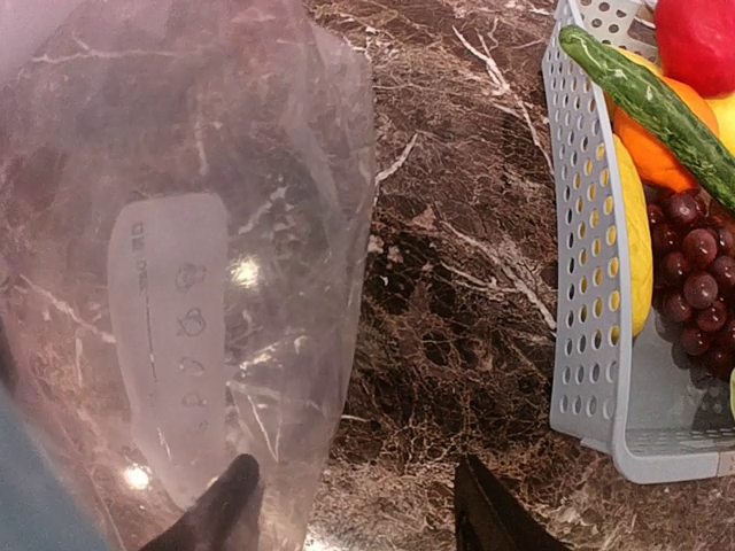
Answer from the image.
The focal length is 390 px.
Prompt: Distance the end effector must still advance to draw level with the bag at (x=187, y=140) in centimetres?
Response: 20.9 cm

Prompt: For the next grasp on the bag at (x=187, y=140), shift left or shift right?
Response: Left

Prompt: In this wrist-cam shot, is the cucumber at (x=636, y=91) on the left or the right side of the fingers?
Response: Right

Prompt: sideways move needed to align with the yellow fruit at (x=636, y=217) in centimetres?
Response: 14.8 cm right

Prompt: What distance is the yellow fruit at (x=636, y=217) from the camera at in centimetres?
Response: 17.1 cm

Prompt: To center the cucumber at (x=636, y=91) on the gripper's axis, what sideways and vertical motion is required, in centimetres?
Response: 13.2 cm right; 10.6 cm up

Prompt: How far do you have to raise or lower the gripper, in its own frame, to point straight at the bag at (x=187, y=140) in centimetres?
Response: 6.6 cm up

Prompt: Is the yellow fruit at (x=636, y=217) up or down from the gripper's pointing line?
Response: Up

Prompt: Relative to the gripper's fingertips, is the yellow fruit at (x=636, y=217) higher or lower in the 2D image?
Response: Higher

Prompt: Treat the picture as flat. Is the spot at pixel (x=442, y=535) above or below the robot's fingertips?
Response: Below

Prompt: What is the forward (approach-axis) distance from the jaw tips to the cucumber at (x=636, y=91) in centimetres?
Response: 10.2 cm

